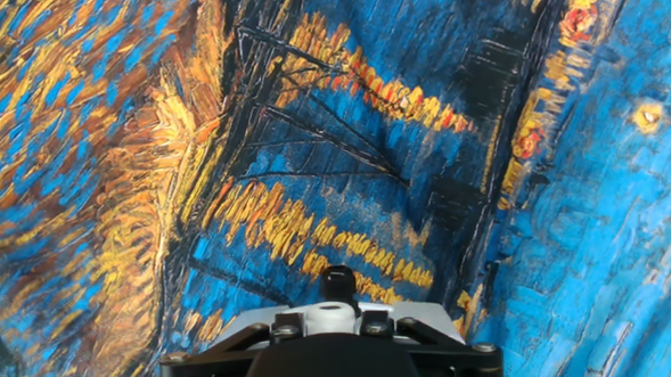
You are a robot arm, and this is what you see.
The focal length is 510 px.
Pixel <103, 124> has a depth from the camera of 0.41 m.
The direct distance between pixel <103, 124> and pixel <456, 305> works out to 0.36 m.
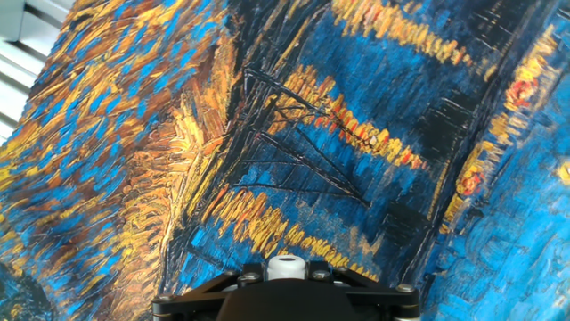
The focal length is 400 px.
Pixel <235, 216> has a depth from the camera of 0.39 m.
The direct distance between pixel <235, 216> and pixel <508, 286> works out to 0.31 m.
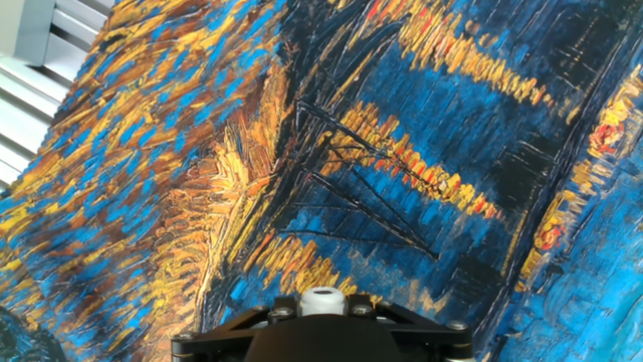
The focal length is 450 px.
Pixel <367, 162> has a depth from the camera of 0.39 m.
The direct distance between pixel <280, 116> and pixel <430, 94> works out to 0.15 m.
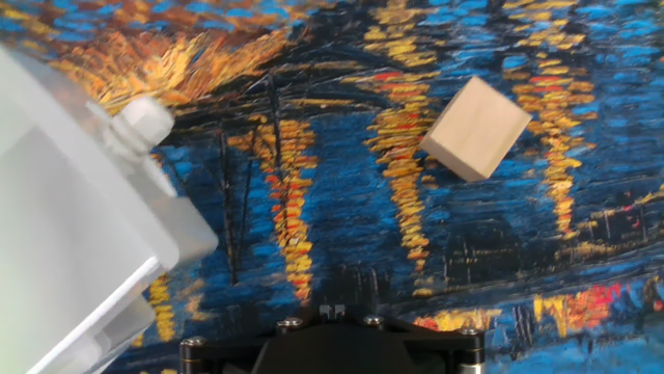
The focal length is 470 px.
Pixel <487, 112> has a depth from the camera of 0.39 m.
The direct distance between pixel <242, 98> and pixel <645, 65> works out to 0.39 m.
